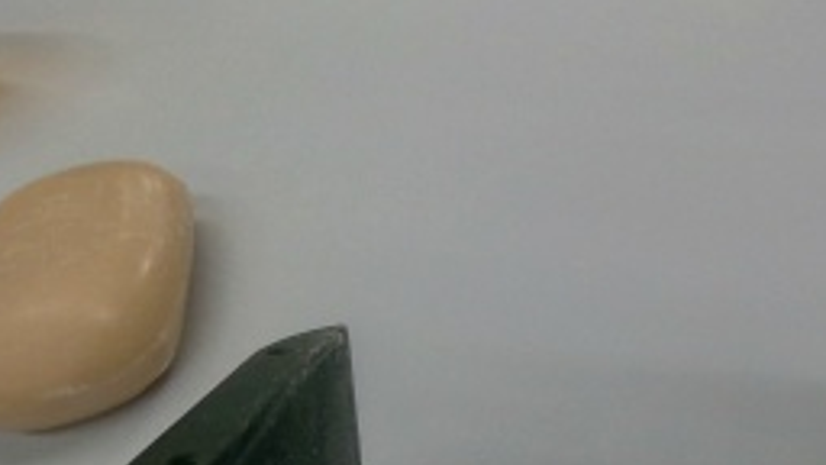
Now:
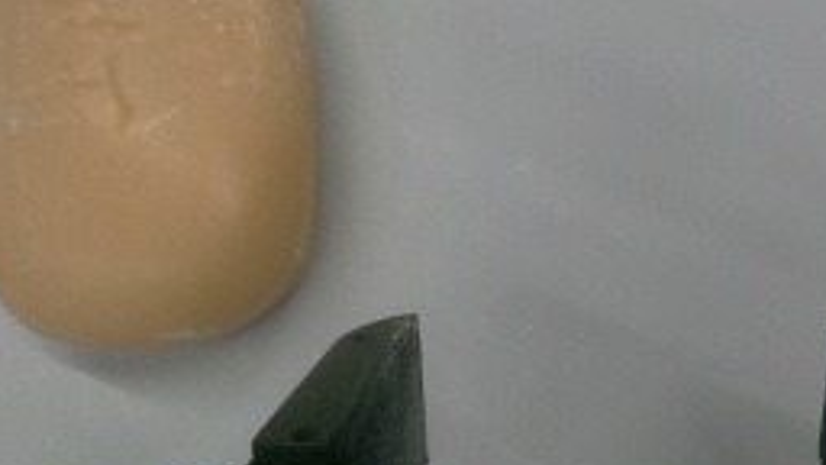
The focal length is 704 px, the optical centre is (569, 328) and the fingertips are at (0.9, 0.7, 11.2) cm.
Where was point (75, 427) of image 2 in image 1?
out of view
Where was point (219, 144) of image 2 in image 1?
[110, 268]
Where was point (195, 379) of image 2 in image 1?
[76, 453]
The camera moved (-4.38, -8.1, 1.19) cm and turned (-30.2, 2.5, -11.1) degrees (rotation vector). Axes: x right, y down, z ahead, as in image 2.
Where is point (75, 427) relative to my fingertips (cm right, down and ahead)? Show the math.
In image 1: out of view, so can't triangulate
Depth: about 12.1 cm
Right of the camera = (x - centre x) * depth / focal length = (75 - 569) * 12.1 / 704 = -8.5 cm
Down from the camera = (y - centre y) * depth / focal length = (427 - 328) * 12.1 / 704 = 1.7 cm
Offset = (right, down, depth) - fingertips = (-8.5, 1.7, 12.1) - (0.9, 0.7, 11.2) = (-9.4, 1.0, 0.9) cm
Would closing now pinch that exact spot? no
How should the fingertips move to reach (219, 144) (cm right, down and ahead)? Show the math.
In image 1: (110, 268)
Lens distortion: small
Without the rotation = (110, 268) rotated by (30.2, -2.5, 11.1) degrees = (1, -308)
Parallax in y = -308 - 144 = -452 px
Pixels from centre = -308 - 328 = -636 px
Depth = (focal length * move down - pixels from centre * move ahead) / parallax = (704 * (-8.1) - (-636) * 1.19) / (-452) = (-5702.4 - (-756.84)) / (-452) = -4945.56 / (-452) = 10.9 cm
Right of the camera = (x - centre x) * depth / focal length = (219 - 569) * 10.9 / 704 = -5.4 cm
Down from the camera = (y - centre y) * depth / focal length = (144 - 328) * 10.9 / 704 = -2.8 cm
Offset = (right, down, depth) - fingertips = (-5.4, -2.8, 10.9) - (0.9, 0.7, 11.2) = (-6.3, -3.5, -0.3) cm
Would closing now pinch that exact spot? no
